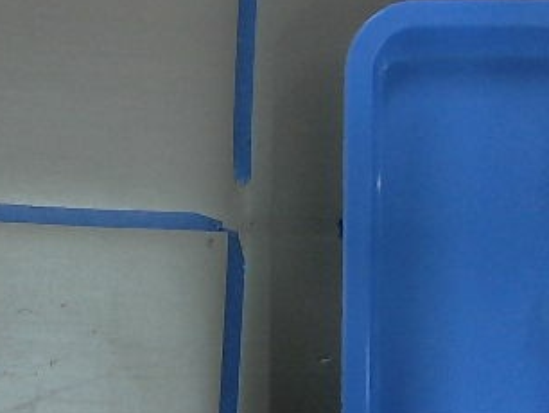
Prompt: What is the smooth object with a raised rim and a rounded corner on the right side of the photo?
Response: It is a blue plastic tray or shallow bin.

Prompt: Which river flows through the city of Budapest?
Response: The Danube flows through Budapest.

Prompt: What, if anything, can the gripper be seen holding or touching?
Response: No gripper is visible in the photo, and nothing can be seen being held or touched.

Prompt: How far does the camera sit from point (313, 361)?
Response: 47.5 cm

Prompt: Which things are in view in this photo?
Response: The photo shows a blue plastic tray, strips of blue tape and a grey surface.

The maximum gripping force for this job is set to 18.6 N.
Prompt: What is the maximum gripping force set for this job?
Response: The maximum gripping force is set to 18.6 N.

